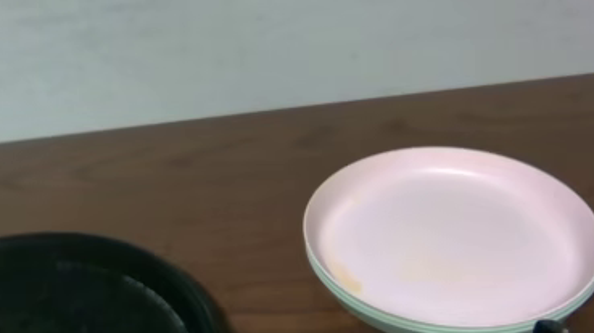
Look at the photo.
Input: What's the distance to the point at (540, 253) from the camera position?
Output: 34.6 cm
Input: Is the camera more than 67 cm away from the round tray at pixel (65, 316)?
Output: no
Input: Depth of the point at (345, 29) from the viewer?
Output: 57.1 cm
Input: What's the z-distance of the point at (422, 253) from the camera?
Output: 36.0 cm
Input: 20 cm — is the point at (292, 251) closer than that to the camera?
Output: no
